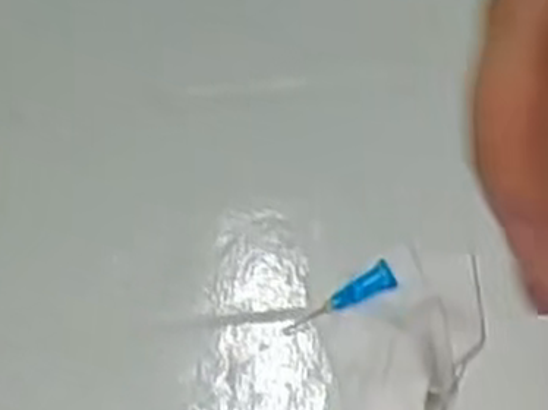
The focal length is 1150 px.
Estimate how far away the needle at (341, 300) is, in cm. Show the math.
Endpoints: (285, 333), (387, 262)
Physical size: about 3.1 cm
Apparent size = sqrt((387 - 285)^2 + (333 - 262)^2) = 124 px
Distance = focal length * physical size / apparent size = 1150 * 3.1 / 124 = 28.8 cm
